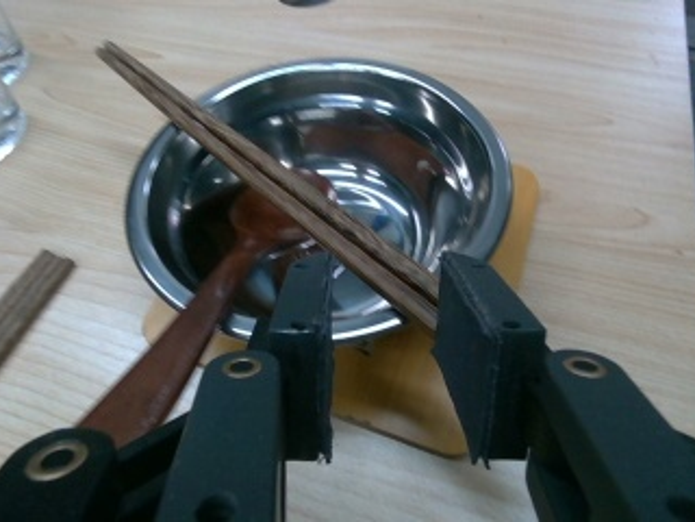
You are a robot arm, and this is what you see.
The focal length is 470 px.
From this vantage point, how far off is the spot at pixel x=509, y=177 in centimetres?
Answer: 16.1cm
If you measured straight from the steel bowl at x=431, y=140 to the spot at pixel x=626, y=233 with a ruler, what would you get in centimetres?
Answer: 9.6cm
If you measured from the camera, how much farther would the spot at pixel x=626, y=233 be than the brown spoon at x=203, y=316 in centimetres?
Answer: 8.0cm
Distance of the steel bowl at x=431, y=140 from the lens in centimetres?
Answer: 19.6cm
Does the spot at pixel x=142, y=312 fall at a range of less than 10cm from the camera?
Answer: nope
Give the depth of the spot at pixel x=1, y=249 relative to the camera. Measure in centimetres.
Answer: 22.3cm
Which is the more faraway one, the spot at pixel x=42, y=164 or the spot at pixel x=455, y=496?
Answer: the spot at pixel x=42, y=164
